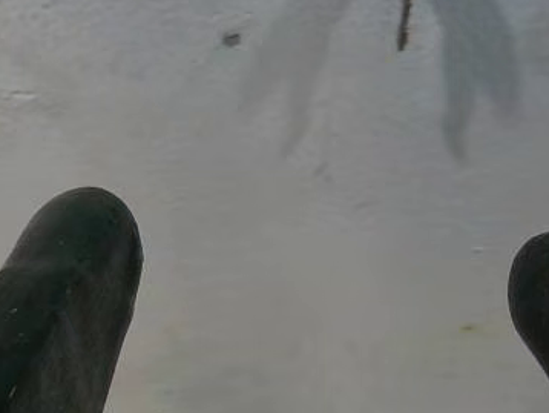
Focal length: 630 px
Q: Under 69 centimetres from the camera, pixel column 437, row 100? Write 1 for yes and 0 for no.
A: 1
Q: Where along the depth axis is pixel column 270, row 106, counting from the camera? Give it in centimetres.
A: 30.9 centimetres
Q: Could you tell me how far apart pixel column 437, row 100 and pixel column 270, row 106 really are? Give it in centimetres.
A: 8.3 centimetres
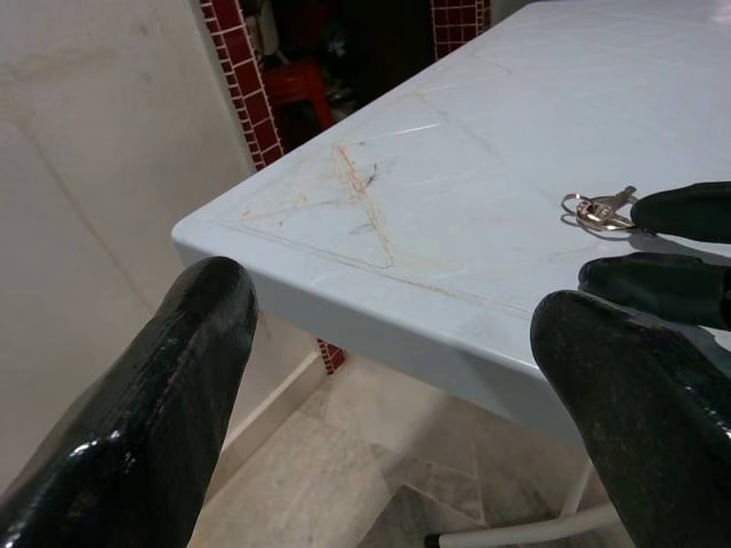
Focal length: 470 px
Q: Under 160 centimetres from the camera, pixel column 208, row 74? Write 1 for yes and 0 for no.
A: 1
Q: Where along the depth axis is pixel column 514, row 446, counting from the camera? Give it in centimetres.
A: 90.5 centimetres
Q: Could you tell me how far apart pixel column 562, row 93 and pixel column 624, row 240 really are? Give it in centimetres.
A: 24.7 centimetres
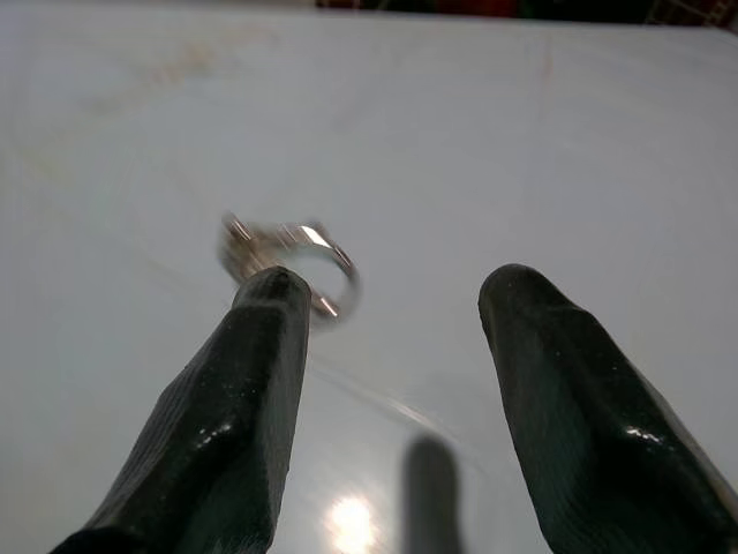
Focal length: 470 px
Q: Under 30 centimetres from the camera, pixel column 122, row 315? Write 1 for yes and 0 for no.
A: 1
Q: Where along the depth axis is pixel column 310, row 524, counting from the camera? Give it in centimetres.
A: 11.1 centimetres
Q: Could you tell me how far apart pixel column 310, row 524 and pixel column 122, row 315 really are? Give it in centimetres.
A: 8.5 centimetres
